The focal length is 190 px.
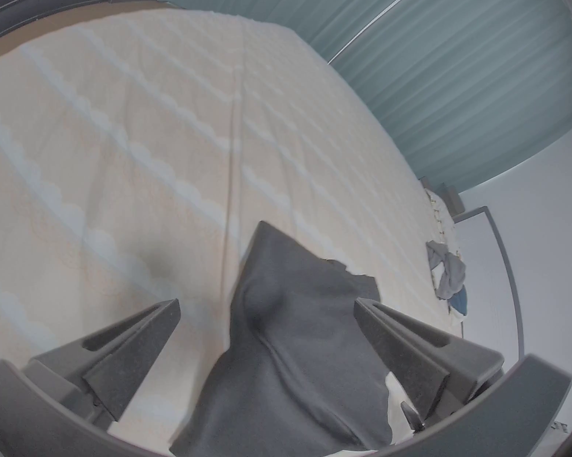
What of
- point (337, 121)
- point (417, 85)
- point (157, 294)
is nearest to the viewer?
point (157, 294)

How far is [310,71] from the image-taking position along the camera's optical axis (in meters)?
0.515

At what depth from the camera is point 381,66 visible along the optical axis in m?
0.965

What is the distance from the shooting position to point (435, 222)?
1.121 meters

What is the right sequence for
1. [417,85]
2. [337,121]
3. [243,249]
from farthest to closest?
[417,85]
[337,121]
[243,249]

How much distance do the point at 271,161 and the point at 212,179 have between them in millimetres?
89

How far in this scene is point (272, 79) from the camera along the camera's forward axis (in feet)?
1.026

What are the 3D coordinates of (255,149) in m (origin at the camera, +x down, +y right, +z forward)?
(-0.095, -0.035, 0.213)

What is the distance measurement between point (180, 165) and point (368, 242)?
31.6 centimetres

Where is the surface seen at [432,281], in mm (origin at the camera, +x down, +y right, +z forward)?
(205, 549, 616)

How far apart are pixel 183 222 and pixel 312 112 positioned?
0.366 metres

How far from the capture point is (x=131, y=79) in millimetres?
124

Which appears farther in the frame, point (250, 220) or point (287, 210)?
point (287, 210)

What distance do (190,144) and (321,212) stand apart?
0.603 ft

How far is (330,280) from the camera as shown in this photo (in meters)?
0.204

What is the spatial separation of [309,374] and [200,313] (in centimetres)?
11.7

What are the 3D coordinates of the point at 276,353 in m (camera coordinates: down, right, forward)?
(0.100, -0.006, 0.138)

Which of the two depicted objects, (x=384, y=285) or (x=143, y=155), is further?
(x=384, y=285)

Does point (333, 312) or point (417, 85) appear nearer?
point (333, 312)

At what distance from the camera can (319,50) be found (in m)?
0.978

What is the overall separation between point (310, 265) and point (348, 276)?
0.085 m

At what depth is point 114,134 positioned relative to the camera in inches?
4.23

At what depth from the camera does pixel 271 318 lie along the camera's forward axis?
14.7 centimetres
